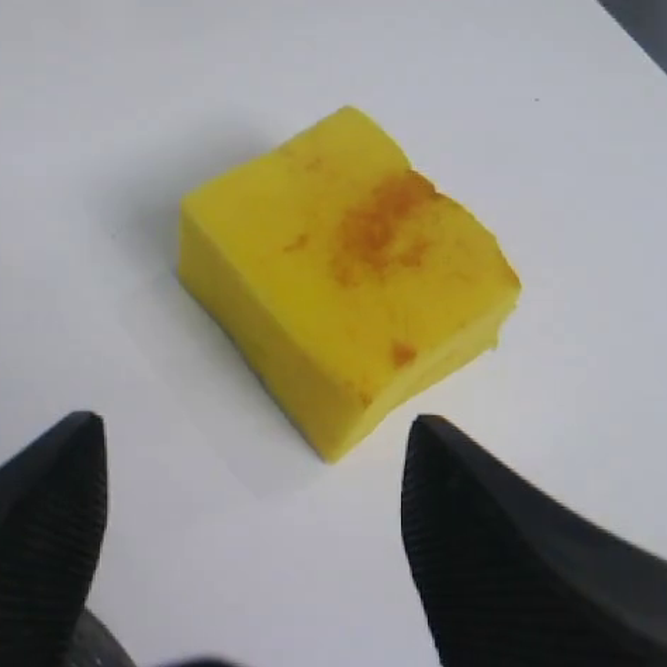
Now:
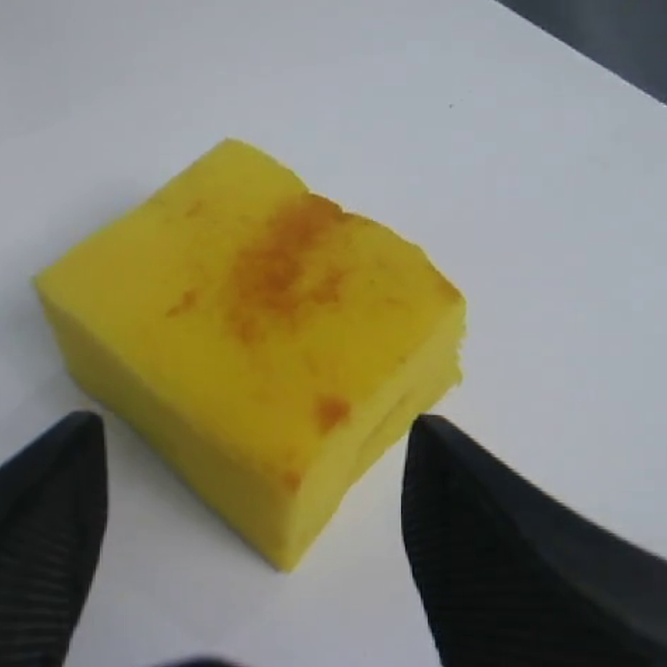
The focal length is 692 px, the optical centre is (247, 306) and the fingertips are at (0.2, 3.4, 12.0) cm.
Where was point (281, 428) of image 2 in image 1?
[361, 358]
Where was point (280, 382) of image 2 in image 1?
[366, 322]
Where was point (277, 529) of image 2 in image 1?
[336, 432]
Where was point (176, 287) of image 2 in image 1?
[293, 229]
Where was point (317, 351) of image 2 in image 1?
[397, 303]
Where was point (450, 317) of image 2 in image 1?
[507, 298]
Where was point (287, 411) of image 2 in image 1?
[368, 346]
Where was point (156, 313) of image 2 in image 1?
[275, 247]
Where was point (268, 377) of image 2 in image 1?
[356, 317]
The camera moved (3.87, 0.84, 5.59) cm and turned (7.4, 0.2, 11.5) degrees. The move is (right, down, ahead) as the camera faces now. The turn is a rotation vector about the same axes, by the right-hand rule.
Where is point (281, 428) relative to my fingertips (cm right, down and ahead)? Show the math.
Same point in image 1: (361, 358)
Lens distortion: small
Without the rotation = (361, 358) rotated by (-7.4, -0.2, -11.5) degrees = (378, 424)
Parallax in x = 378 − 281 = 97 px
Pixels from centre = 378 − 247 = 131 px
Depth = (focal length × move right − pixels from centre × move ahead) ÷ parallax = (692 × 3.87 − 131 × 5.59) ÷ 97 = (2678.04 − 732.29) ÷ 97 = 1945.75 ÷ 97 = 20.1 cm
Right of the camera = (x − centre x) × depth ÷ focal length = (281 − 247) × 20.1 ÷ 692 = 1.0 cm
Down from the camera = (y − centre y) × depth ÷ focal length = (428 − 306) × 20.1 ÷ 692 = 3.5 cm
From the fingertips = (right, down, depth) − fingertips = (1.0, 3.5, 20.1) − (0.2, 3.4, 12.0) = (0.8, 0.1, 8.1) cm
Between the fingers? no
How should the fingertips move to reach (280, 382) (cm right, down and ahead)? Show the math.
Same point in image 1: (366, 322)
Lens distortion: small
Without the rotation = (366, 322) rotated by (-7.4, -0.2, -11.5) degrees = (374, 387)
Parallax in x = 374 − 280 = 94 px
Pixels from centre = 374 − 247 = 127 px
Depth = (focal length × move right − pixels from centre × move ahead) ÷ parallax = (692 × 3.87 − 127 × 5.59) ÷ 94 = (2678.04 − 709.93) ÷ 94 = 1968.11 ÷ 94 = 20.9 cm
Right of the camera = (x − centre x) × depth ÷ focal length = (280 − 247) × 20.9 ÷ 692 = 1.0 cm
Down from the camera = (y − centre y) × depth ÷ focal length = (382 − 306) × 20.9 ÷ 692 = 2.3 cm
From the fingertips = (right, down, depth) − fingertips = (1.0, 2.3, 20.9) − (0.2, 3.4, 12.0) = (0.8, -1.1, 8.9) cm
Between the fingers? no
